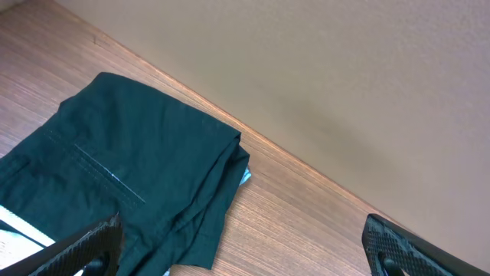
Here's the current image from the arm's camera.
To grasp the shorts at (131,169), the jaws have to slide left.
